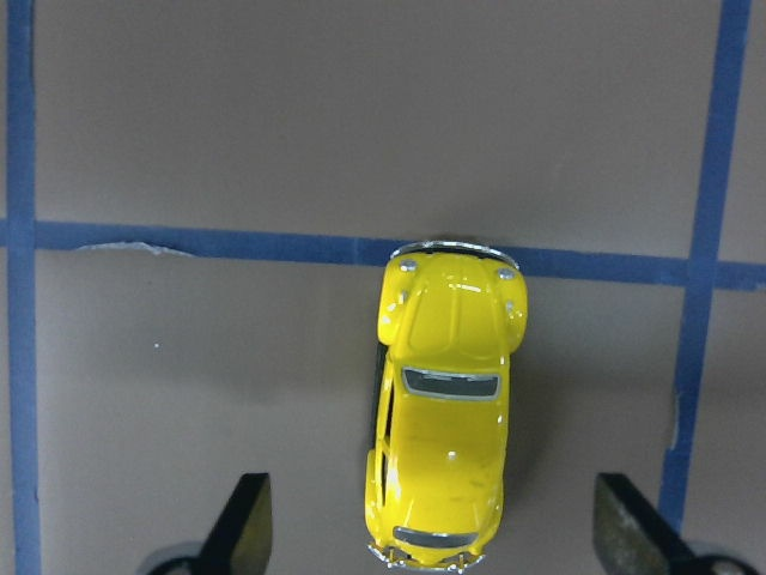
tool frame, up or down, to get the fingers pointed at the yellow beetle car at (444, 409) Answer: up
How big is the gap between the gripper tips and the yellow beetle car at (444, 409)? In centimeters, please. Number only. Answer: 2.3
